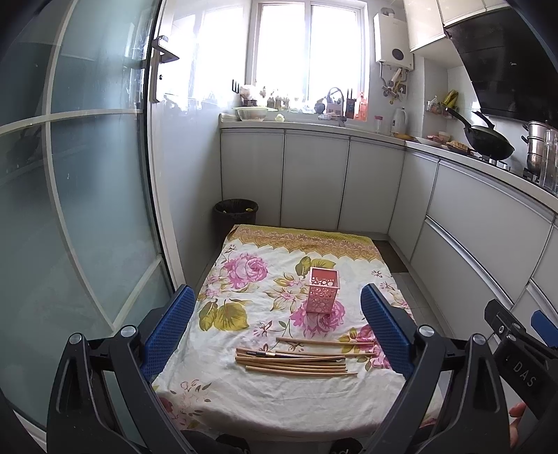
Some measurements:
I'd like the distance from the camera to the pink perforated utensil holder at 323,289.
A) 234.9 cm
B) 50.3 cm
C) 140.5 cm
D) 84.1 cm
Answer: B) 50.3 cm
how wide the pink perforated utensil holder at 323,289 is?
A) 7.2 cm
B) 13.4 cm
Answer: A) 7.2 cm
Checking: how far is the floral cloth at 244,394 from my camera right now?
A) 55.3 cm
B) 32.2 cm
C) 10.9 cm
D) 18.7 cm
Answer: B) 32.2 cm
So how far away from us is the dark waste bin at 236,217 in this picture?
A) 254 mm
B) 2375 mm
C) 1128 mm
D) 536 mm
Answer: C) 1128 mm
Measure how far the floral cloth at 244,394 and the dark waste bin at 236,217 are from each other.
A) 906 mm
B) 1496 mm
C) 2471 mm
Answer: A) 906 mm
